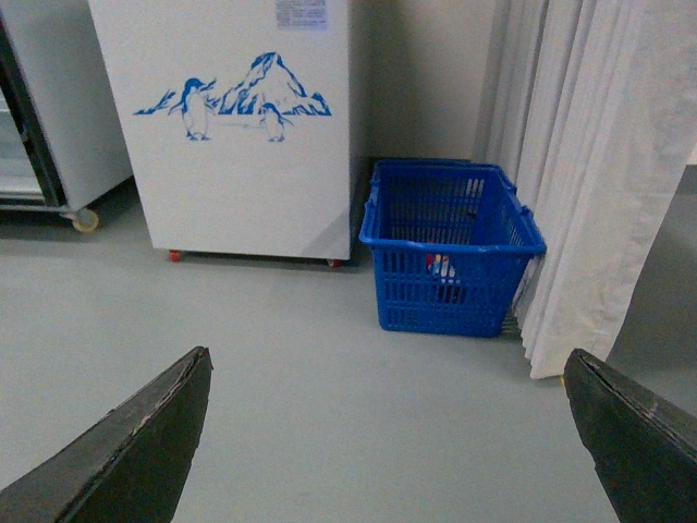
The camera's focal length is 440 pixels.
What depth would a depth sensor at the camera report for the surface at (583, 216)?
The surface at (583, 216) lies at roughly 25.2in from the camera.

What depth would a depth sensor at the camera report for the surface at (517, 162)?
The surface at (517, 162) lies at roughly 39.7in from the camera.

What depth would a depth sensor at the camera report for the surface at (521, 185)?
The surface at (521, 185) lies at roughly 35.6in from the camera.

